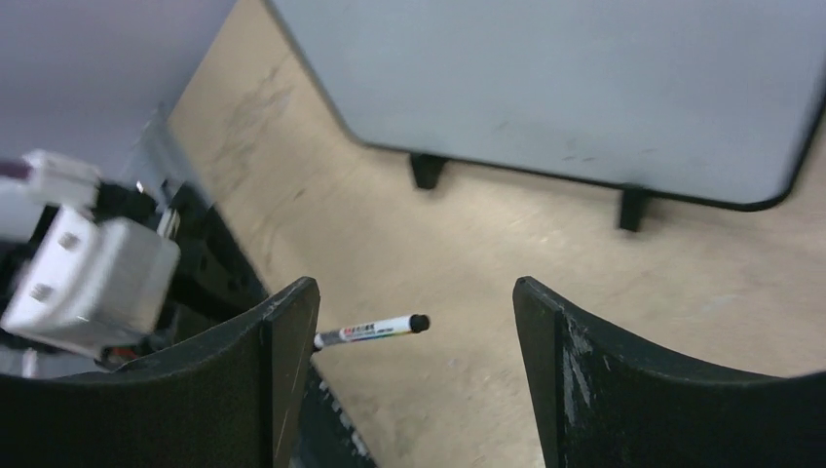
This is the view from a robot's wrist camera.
Does the whiteboard @ (655, 95) lie on the left-hand or right-hand side of the gripper?
1: right
2: left
Answer:
1
Could you tell me how far to the left or right the marker @ (411, 324) is from the fingers?
Answer:
0.3 centimetres to the left.
Still short of the whiteboard @ (655, 95) after the jaws advance 14 centimetres straight ahead?
1: Yes
2: No
Answer:
2
Looking down the gripper's axis, how far ahead of the tips is the marker @ (411, 324)?
1: 4.5 centimetres
2: 9.5 centimetres
3: 2.1 centimetres
Answer:
1
